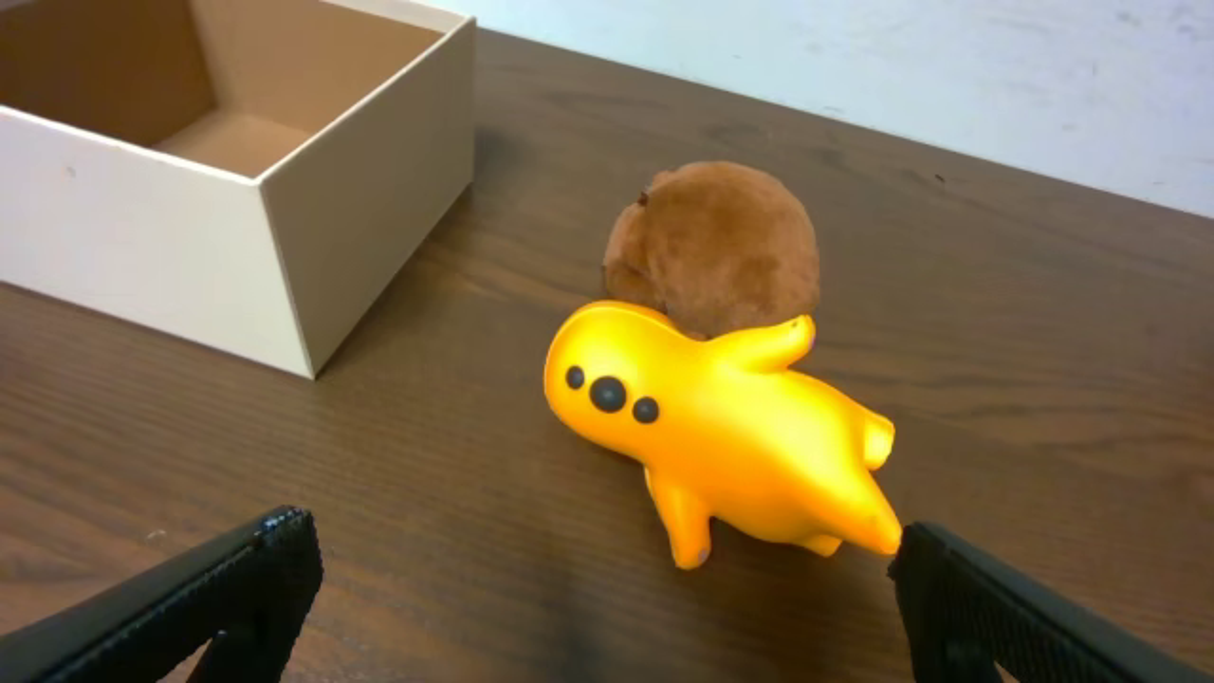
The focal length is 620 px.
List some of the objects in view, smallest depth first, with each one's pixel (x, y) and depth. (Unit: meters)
- white box: [245, 179], 0.200 m
- yellow toy figure: [723, 427], 0.217 m
- brown plush toy: [714, 247], 0.280 m

